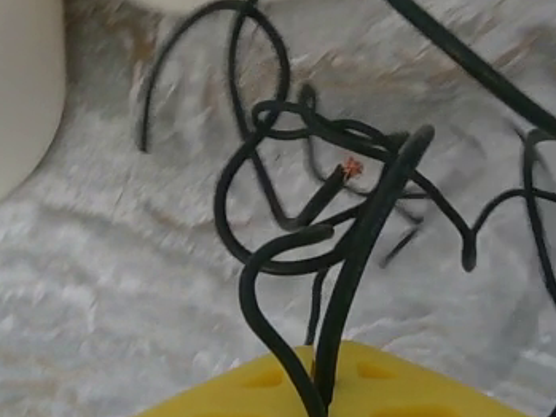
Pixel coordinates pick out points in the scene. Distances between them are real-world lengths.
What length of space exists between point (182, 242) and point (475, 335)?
0.341ft

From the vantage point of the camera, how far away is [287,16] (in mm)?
234

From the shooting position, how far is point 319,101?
0.225m

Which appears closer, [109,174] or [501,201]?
[501,201]

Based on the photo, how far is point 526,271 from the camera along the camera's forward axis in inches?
7.86

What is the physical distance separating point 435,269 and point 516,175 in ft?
0.138

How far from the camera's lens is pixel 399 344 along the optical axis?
0.204 meters

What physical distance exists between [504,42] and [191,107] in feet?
0.386

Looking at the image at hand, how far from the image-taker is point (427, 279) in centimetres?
20.6

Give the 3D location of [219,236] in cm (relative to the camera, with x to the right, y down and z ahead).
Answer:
(-2.0, 0.9, 22.3)

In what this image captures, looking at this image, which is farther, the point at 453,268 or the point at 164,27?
the point at 164,27

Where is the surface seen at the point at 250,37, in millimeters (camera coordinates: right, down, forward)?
(-10, -66, 236)

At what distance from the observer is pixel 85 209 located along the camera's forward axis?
0.235m

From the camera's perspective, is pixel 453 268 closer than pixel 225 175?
Yes

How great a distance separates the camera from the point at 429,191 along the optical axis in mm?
211

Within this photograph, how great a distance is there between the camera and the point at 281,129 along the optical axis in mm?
226

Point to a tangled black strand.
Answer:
[306,123]

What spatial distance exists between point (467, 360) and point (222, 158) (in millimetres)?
108
